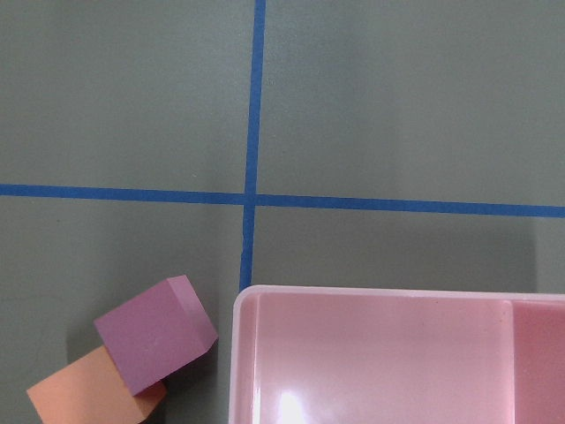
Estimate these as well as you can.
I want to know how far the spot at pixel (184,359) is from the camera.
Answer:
~11.3 in.
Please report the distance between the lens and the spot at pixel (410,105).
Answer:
~14.8 in.
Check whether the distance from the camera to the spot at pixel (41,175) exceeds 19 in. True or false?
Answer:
False.
